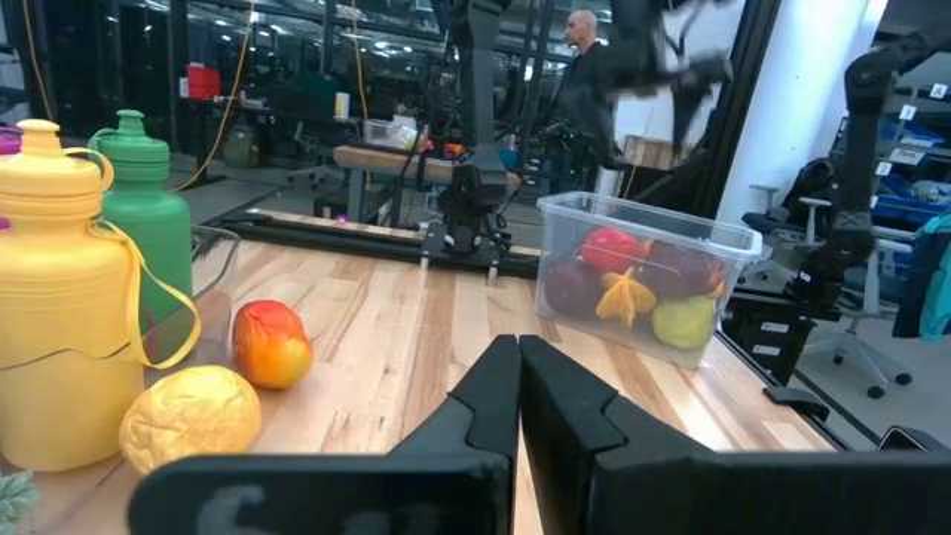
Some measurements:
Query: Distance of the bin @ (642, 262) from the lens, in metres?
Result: ~0.552 metres
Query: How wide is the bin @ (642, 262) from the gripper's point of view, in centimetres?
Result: ~22.0 centimetres
